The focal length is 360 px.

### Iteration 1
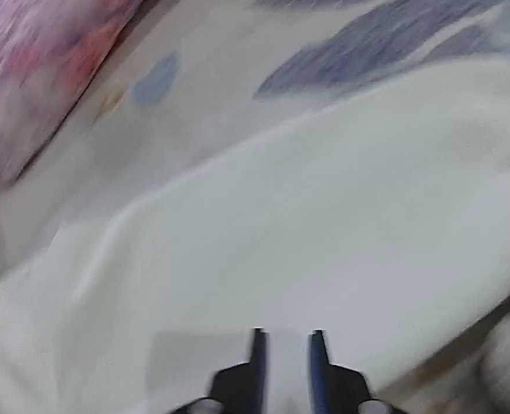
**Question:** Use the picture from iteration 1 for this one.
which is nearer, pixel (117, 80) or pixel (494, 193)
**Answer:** pixel (494, 193)

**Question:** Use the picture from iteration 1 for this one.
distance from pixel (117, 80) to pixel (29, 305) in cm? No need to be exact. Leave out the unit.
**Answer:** 29


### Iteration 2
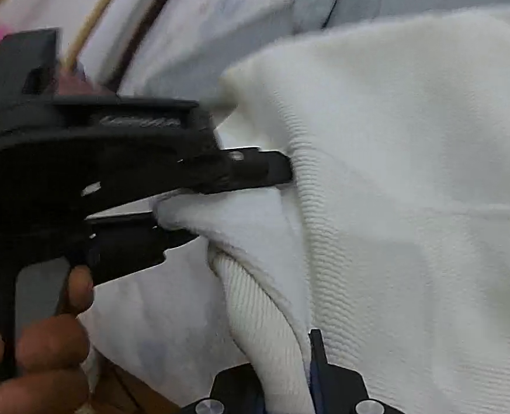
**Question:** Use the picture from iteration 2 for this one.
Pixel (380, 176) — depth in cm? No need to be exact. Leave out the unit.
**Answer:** 17

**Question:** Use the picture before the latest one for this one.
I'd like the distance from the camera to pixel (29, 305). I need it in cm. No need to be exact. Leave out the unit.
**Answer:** 33

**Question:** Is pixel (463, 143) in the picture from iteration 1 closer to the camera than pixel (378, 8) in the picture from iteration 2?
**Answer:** Yes

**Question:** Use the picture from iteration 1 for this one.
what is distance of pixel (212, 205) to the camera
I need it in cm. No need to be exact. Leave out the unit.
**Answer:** 30

